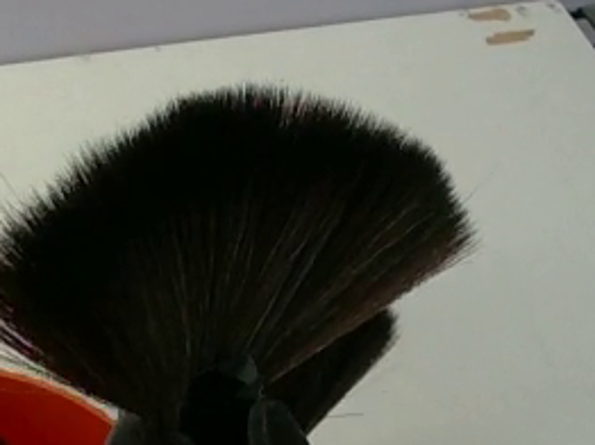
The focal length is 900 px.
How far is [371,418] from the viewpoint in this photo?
345 mm

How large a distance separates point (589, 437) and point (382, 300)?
0.26 metres

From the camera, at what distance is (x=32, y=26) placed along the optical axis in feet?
1.37

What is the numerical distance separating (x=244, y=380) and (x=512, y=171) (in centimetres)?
33.3

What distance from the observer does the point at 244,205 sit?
12.5 centimetres

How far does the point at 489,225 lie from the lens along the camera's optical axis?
0.42m

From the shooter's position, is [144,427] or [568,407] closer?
[144,427]

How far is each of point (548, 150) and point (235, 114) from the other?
352mm

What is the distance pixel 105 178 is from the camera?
0.13m

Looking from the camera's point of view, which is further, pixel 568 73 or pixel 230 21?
pixel 568 73

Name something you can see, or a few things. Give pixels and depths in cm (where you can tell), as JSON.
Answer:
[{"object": "orange cup", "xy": [51, 416]}, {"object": "fan brush", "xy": [212, 248], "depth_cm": 12.5}]

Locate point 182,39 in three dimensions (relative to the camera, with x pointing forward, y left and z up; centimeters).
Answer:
(45.6, 5.9, 9.2)

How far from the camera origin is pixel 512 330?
0.38m

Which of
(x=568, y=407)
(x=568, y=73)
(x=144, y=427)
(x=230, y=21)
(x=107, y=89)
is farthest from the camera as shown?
(x=568, y=73)

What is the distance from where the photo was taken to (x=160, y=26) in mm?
444

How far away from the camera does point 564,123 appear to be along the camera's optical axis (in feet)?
1.53

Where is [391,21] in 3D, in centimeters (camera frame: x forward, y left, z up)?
(49.4, -4.9, 10.7)

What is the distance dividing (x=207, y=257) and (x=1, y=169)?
0.945ft
